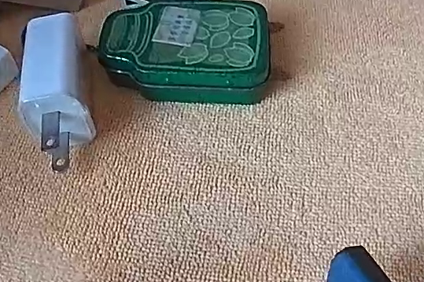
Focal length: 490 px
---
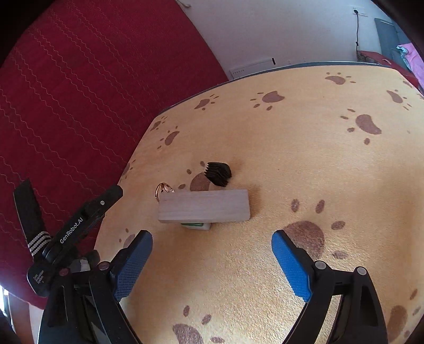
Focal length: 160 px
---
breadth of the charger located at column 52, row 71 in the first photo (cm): 2.3
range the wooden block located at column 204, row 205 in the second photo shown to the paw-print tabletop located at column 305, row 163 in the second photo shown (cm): 11.6
